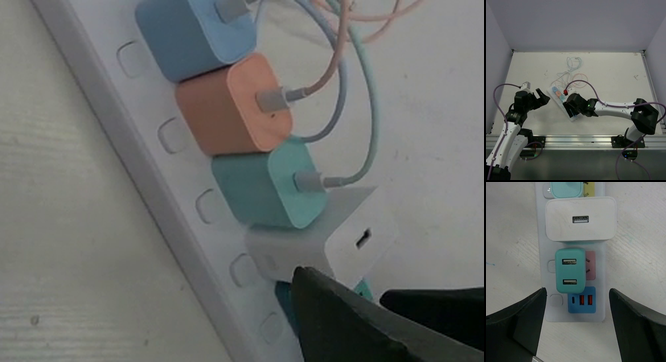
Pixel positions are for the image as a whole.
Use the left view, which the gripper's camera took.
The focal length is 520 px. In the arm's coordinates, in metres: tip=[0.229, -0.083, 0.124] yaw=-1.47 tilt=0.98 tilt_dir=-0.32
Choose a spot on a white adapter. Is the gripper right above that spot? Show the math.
White adapter: at (334, 243)
Where the gripper would land: (24, 244)
Gap right in the picture ≈ 0.117 m
Gap up in the picture ≈ 0.002 m
Picture right, in the arm's axes = (cos(yaw), sin(yaw)) = (cos(-1.47), sin(-1.47)) = (0.101, -0.995)
Picture up, in the arm's axes = (-sin(yaw), cos(yaw)) = (0.995, 0.101)
Move = gap right × picture right + gap up × picture up = 0.117 × (0.101, -0.995) + 0.002 × (0.995, 0.101) = (0.014, -0.116) m
Goal = tip + move = (0.229, -0.083) + (0.014, -0.116) = (0.243, -0.199) m
Length of the move = √(0.014² + (-0.116)²) = 0.117 m
Lined up (within 0.02 m)? 0.117 ≥ 0.02, so no
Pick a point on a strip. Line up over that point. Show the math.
Strip: at (122, 13)
Where the gripper would land: (24, 244)
Gap right in the picture ≈ 0.035 m
Gap up in the picture ≈ 0.107 m
Picture right, in the arm's axes = (cos(yaw), sin(yaw)) = (cos(-1.47), sin(-1.47)) = (0.101, -0.995)
Picture up, in the arm's axes = (-sin(yaw), cos(yaw)) = (0.995, 0.101)
Move = gap right × picture right + gap up × picture up = 0.035 × (0.101, -0.995) + 0.107 × (0.995, 0.101) = (0.110, -0.024) m
Goal = tip + move = (0.229, -0.083) + (0.110, -0.024) = (0.339, -0.107) m
Length of the move = √(0.110² + (-0.024)²) = 0.113 m
Lined up before the move (within 0.02 m)? 0.113 ≥ 0.02, so no
